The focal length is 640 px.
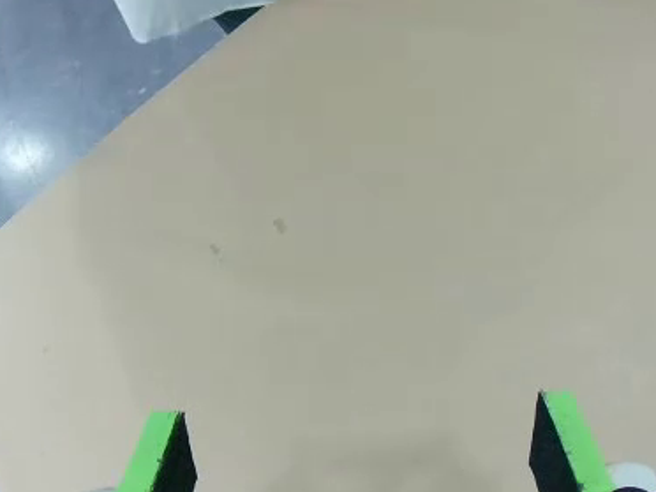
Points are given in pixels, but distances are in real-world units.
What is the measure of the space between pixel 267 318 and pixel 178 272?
88 mm

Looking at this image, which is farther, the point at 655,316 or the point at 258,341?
the point at 258,341

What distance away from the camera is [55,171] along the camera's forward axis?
1.660m

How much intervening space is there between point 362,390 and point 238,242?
153mm

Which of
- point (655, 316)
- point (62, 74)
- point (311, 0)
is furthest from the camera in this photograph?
point (62, 74)

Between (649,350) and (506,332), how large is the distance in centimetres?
10.5

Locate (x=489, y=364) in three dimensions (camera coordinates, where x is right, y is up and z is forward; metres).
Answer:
(0.113, -0.083, 0.433)

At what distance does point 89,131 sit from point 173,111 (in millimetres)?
1236

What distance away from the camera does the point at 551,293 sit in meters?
0.433

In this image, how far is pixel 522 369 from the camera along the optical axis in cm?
42.6

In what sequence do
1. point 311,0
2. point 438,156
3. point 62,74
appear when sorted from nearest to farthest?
point 438,156, point 311,0, point 62,74

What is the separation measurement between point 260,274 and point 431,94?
0.642 feet

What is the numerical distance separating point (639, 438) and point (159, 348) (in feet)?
1.221

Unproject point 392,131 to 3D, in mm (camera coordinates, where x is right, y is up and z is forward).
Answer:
(51, 89, 493)

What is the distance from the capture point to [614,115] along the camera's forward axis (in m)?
0.448

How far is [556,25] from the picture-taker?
476 millimetres

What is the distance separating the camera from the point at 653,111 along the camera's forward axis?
0.439 m

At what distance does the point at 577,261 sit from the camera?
0.433 m

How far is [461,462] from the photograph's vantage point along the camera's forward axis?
16.66 inches

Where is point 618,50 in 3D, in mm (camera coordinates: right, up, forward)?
(234, 152, 457)

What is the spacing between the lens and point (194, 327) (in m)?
0.499

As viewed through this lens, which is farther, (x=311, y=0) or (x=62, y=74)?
(x=62, y=74)

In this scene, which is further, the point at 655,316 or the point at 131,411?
the point at 131,411
